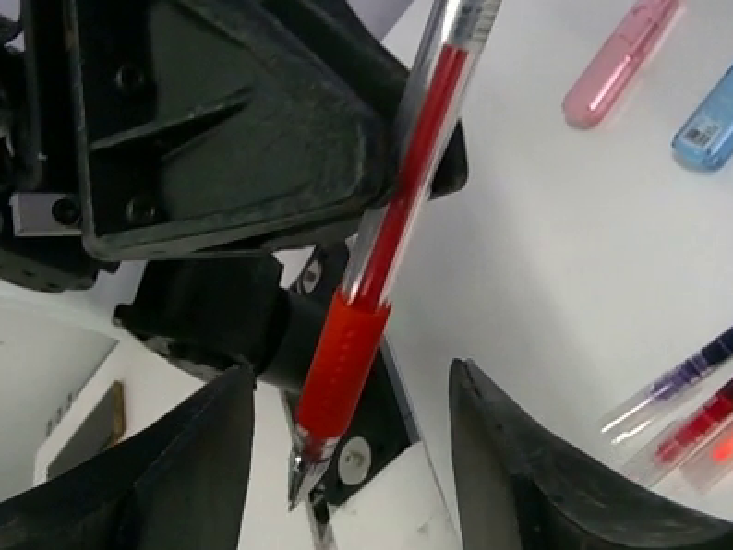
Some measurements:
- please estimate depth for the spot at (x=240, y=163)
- 13.3 cm
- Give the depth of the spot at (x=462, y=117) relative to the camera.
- 50.2 cm
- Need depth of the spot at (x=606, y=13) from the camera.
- 43.1 cm
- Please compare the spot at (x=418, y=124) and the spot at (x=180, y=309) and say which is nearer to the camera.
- the spot at (x=418, y=124)
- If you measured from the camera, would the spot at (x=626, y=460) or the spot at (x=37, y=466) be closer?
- the spot at (x=626, y=460)
